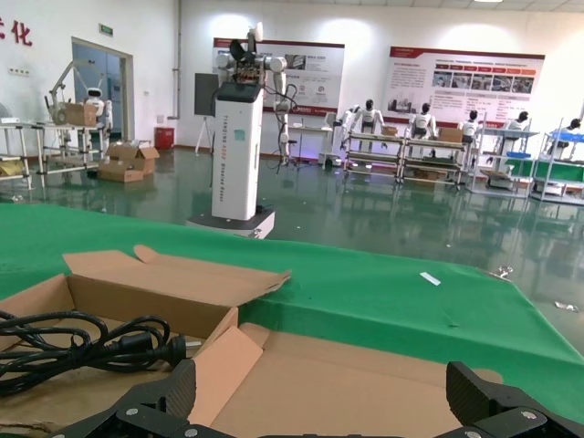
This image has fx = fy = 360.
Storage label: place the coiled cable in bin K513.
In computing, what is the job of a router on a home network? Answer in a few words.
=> Directing traffic between networks
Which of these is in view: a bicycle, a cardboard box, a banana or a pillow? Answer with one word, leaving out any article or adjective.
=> Box
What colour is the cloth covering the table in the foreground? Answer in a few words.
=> It is green.
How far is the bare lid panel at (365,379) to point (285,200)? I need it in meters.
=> 3.85
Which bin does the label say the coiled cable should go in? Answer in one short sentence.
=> The coiled cable should go in bin K513.
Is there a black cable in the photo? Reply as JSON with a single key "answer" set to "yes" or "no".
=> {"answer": "yes"}
